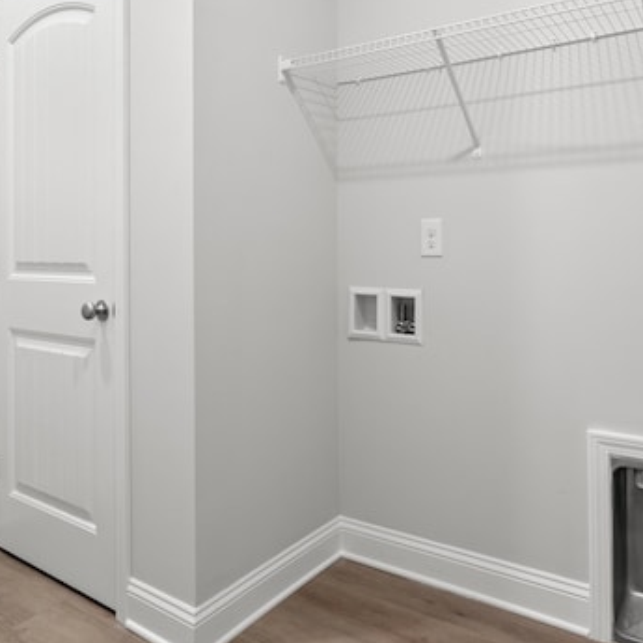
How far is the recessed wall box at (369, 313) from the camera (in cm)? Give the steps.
Edges: (366, 287), (366, 339)
Physical span ≈ 18.3 cm
Span in pixels = 339 - 287 = 52 px
Focal length ≈ 590 px
Depth = focal length * physical span / span in pixels = 590 * 18.3 / 52 = 207.6 cm
